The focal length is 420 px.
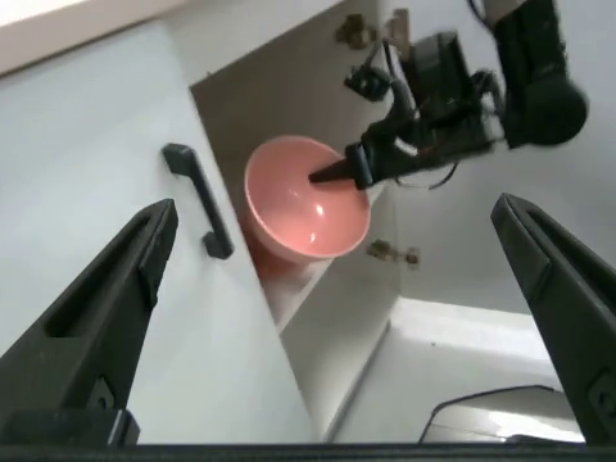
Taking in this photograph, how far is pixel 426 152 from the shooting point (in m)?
0.421

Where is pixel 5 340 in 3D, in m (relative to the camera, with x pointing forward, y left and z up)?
(0.213, 0.154, -0.056)

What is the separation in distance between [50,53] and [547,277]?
23.2cm

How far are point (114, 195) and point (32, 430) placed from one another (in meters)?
0.210

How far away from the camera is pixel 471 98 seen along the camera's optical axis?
39.1 cm

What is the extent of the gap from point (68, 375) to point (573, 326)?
0.335ft

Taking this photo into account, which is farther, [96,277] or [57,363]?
[96,277]

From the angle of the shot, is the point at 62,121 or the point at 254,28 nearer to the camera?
the point at 62,121

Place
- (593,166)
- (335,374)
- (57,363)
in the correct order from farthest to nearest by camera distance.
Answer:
1. (335,374)
2. (593,166)
3. (57,363)

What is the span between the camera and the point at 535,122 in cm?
37.0

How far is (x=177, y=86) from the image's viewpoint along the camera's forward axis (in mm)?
278

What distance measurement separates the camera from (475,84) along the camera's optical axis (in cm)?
39.2

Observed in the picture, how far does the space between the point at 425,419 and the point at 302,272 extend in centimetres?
43.6

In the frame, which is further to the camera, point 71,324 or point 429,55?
point 429,55

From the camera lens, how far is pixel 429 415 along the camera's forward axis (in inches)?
31.00

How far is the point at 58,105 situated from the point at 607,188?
0.683m

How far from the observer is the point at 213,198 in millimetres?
308

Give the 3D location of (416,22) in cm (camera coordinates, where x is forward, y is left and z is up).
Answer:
(56.4, -14.5, 27.7)

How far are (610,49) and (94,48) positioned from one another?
574mm

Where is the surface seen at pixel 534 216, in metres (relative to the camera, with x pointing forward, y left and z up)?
(0.115, -0.062, 0.004)

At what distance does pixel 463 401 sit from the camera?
2.626ft

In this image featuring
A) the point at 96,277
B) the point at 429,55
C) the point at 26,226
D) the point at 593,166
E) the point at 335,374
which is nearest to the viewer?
the point at 96,277

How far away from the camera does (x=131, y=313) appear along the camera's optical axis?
0.321 ft
